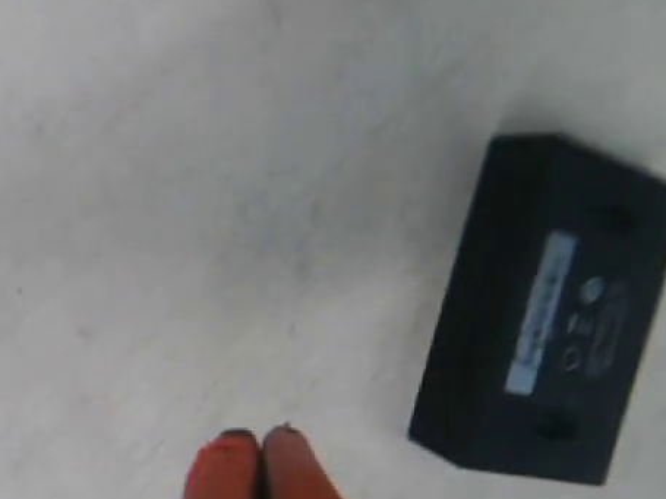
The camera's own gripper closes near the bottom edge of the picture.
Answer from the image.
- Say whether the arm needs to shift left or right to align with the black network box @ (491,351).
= right
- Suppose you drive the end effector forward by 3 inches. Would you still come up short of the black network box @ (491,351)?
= No
